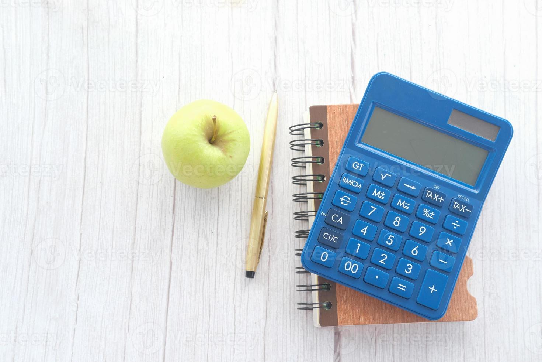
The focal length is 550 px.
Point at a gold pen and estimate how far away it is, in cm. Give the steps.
Pixel: (262, 191)
Endpoints: (249, 277), (275, 92)
Size in pixels = sqrt((275 - 249)**2 + (277 - 92)**2) = 187 px
Real size ~ 14.8 cm
Distance = focal length * real size / size in pixels = 550 * 14.8 / 187 = 43.5 cm
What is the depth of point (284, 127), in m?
0.45
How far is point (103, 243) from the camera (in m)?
0.44
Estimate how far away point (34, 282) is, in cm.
43.9
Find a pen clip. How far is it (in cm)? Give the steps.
Pixel: (263, 234)
Endpoints: (258, 261), (266, 211)
Size in pixels = sqrt((266 - 258)**2 + (261 - 211)**2) = 51 px
Real size ~ 4.0 cm
Distance = focal length * real size / size in pixels = 550 * 4.0 / 51 = 43.1 cm
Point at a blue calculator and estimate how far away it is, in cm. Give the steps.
Pixel: (405, 196)
Endpoints: (368, 294), (442, 96)
Size in pixels = sqrt((442 - 368)**2 + (294 - 96)**2) = 211 px
Real size ~ 15.2 cm
Distance = focal length * real size / size in pixels = 550 * 15.2 / 211 = 39.6 cm
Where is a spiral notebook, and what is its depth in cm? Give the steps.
Pixel: (314, 177)
Endpoints: (298, 125), (389, 322)
Size in pixels = sqrt((389 - 298)**2 + (322 - 125)**2) = 217 px
Real size ~ 16.7 cm
Distance = focal length * real size / size in pixels = 550 * 16.7 / 217 = 42.3 cm
